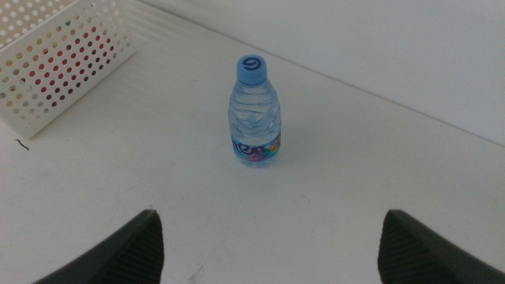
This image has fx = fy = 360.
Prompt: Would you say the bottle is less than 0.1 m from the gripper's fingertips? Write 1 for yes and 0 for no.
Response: 0

